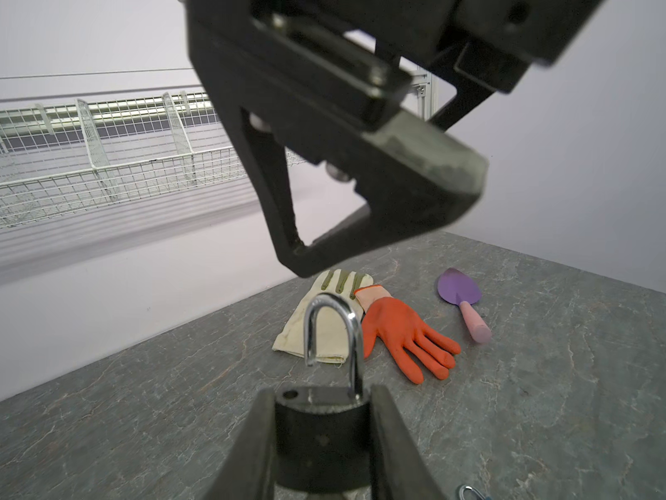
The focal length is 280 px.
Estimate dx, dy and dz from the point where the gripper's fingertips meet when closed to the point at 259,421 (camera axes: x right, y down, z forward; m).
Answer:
(-0.014, -0.006, -0.019)

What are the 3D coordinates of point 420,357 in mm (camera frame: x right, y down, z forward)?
(121, 140, 401)

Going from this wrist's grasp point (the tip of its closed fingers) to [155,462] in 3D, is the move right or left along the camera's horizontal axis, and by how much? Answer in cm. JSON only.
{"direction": "left", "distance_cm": 20.5}

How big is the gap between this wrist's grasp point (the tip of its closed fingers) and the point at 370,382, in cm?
32.7

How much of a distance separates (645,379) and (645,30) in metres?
0.51

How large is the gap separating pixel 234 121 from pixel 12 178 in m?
0.56

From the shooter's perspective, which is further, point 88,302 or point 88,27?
point 88,302

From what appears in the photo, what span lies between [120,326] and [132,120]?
36.2 cm

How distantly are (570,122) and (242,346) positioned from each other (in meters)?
0.74

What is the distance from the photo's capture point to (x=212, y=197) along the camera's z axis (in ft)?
1.89

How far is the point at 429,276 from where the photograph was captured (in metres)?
0.62

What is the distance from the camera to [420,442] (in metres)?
0.32

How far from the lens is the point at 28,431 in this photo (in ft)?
1.23

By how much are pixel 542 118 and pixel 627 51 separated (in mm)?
139

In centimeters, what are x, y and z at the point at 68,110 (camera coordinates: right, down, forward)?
(-40.0, -19.6, 39.7)

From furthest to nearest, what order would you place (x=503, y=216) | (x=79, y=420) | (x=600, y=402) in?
(x=503, y=216)
(x=79, y=420)
(x=600, y=402)

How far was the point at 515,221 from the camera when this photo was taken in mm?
687

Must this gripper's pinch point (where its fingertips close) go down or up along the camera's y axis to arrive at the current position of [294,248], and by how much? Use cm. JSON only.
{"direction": "up", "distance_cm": 5.0}

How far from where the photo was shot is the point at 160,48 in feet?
1.45

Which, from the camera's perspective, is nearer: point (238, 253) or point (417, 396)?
point (417, 396)

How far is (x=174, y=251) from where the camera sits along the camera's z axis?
55.6 centimetres

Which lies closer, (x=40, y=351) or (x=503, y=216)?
(x=40, y=351)

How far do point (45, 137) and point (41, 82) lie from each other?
0.233 feet

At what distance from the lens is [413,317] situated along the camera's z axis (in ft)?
1.55

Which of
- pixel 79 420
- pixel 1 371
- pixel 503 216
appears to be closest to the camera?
pixel 79 420

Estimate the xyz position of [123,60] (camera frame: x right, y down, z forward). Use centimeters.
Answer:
(-33.3, -28.0, 42.0)

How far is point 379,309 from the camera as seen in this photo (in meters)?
0.50
